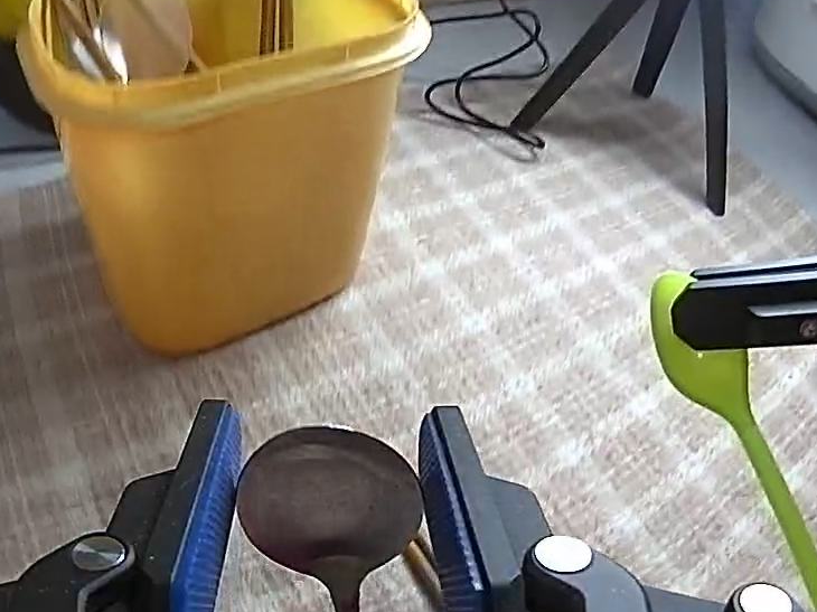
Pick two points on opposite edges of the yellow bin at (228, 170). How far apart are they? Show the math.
Physical span ≈ 12.6 cm
Edges: (74, 190), (405, 66)
Span in pixels = √((405 − 74)² + (190 − 66)²) = 353 px
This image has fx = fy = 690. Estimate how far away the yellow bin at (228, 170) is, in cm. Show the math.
Distance = focal length × physical span ÷ span in pixels = 690 × 12.6 ÷ 353 = 24.6 cm
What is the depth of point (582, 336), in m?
0.324
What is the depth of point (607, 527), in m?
0.249
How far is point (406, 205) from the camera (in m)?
0.384
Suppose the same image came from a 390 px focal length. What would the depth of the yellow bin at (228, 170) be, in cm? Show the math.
Distance = focal length × physical span ÷ span in pixels = 390 × 12.6 ÷ 353 = 13.9 cm
